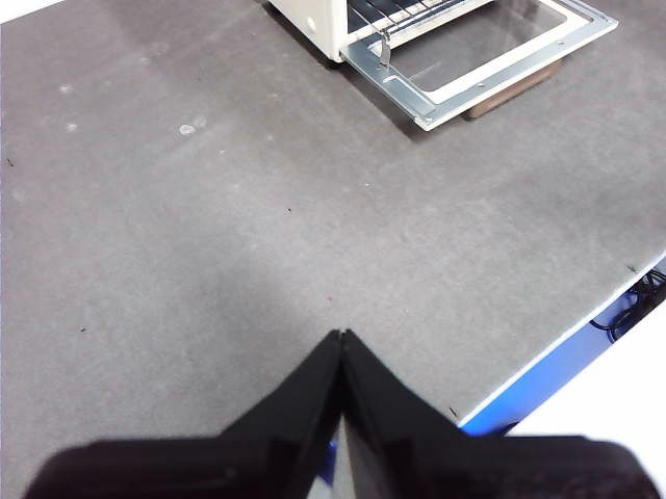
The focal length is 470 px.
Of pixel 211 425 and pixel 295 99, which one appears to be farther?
pixel 295 99

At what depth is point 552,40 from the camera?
54.4 centimetres

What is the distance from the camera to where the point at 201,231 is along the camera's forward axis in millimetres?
477

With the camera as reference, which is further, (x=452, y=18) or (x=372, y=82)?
(x=452, y=18)

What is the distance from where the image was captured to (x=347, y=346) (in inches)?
4.62

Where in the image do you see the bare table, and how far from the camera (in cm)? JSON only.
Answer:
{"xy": [209, 209], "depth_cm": 49.1}

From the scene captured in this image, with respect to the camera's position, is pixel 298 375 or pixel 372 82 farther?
pixel 372 82

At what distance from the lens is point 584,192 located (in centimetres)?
48.3

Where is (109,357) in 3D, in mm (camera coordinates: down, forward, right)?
(93, 413, -200)

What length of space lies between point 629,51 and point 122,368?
26.66 inches

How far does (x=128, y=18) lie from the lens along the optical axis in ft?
2.195

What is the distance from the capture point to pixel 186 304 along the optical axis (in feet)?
1.431

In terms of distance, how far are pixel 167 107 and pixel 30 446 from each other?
384mm

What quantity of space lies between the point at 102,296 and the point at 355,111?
337 mm

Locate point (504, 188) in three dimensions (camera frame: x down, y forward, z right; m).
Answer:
(-0.064, 0.489, 0.169)

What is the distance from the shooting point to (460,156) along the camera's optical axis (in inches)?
20.26

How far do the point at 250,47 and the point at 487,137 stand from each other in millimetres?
331

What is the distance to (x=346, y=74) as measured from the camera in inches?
23.32
